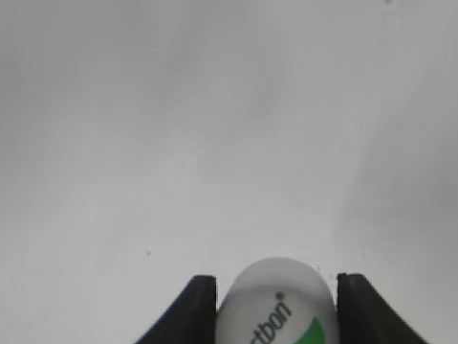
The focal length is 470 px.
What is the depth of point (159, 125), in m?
0.16
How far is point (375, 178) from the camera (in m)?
0.17
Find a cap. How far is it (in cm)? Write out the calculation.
Pixel: (276, 327)
Opposite edges: (216, 328), (338, 328)
Size in the image = 338 - 216 = 122 px
Real size: about 2.8 cm
Depth = focal length * real size / size in the image = 470 * 2.8 / 122 = 10.8 cm
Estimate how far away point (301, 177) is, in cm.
16.7
